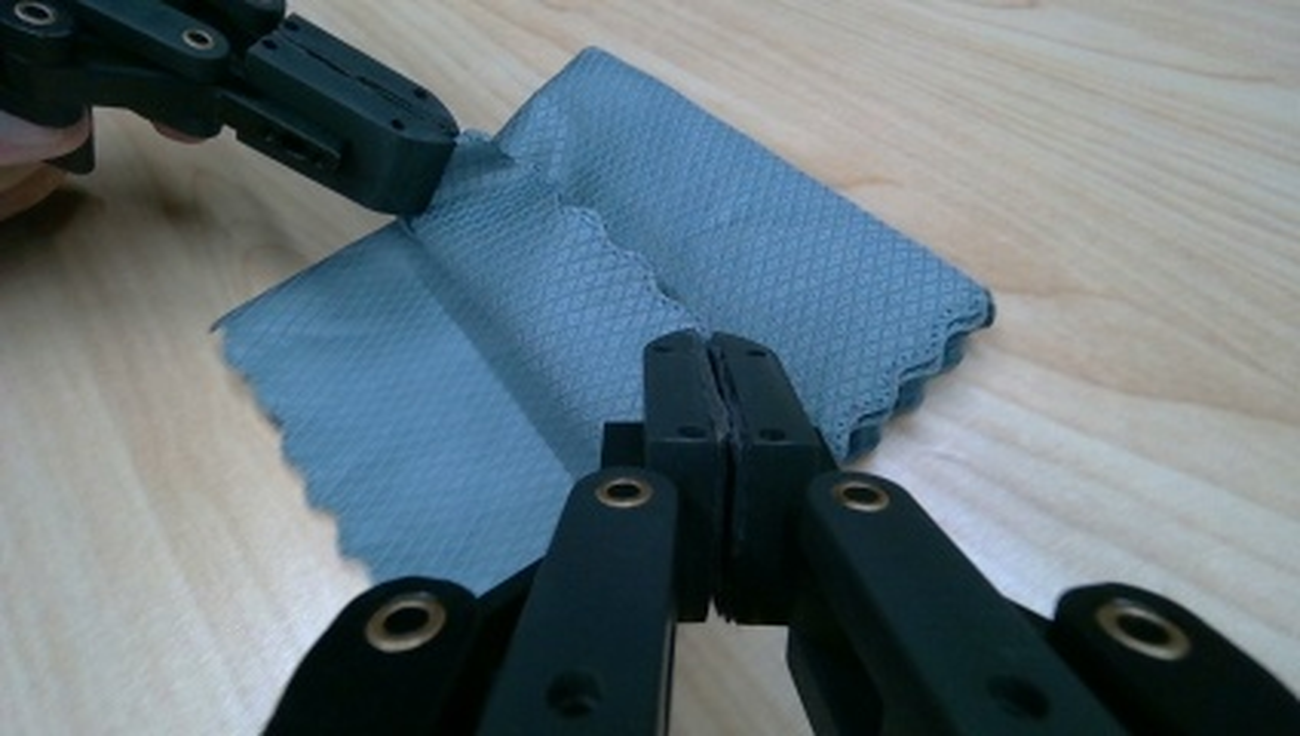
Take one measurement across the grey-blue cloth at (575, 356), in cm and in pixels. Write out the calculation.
Real size ≈ 11.6 cm
Edge pixels: (338, 525), (818, 184)
Size in the image = √((818 - 338)² + (525 - 184)²) = 589 px
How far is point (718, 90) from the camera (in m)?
0.20
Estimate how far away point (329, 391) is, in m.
0.15
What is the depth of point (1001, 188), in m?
0.16
